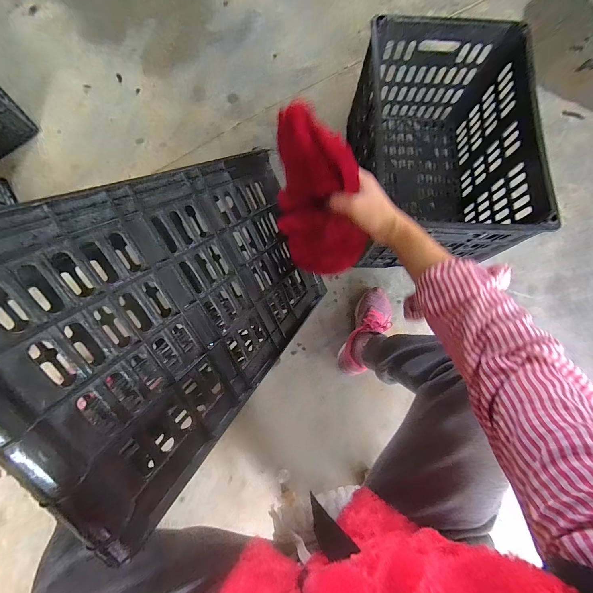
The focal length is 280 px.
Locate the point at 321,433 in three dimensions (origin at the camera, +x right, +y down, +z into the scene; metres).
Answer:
(0.063, 0.349, 0.727)

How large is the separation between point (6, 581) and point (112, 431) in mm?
895

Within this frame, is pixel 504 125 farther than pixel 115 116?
No

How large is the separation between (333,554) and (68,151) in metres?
1.166

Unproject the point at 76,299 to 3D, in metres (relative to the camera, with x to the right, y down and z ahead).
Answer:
(-0.188, 0.003, 0.244)

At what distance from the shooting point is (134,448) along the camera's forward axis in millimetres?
262

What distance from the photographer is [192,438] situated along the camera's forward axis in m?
0.309

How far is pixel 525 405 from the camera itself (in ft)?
0.713

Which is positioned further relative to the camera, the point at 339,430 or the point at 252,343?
the point at 339,430

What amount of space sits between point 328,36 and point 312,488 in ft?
4.548

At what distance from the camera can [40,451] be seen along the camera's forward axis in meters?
0.208

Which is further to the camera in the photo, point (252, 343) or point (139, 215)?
point (252, 343)

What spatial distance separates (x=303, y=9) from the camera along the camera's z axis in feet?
3.245

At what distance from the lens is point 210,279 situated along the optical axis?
35.9 cm

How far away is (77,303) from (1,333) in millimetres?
51

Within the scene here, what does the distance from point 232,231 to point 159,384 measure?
220 mm

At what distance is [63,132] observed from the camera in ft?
2.863

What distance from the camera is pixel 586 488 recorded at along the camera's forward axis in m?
0.165

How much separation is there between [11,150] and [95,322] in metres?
1.035

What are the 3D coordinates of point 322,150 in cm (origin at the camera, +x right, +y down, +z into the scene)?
(3.1, -17.5, 34.0)

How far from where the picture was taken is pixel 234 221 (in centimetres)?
40.7

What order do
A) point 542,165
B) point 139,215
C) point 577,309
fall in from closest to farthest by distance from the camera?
point 139,215 → point 542,165 → point 577,309

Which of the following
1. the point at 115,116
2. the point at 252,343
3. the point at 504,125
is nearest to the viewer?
the point at 252,343
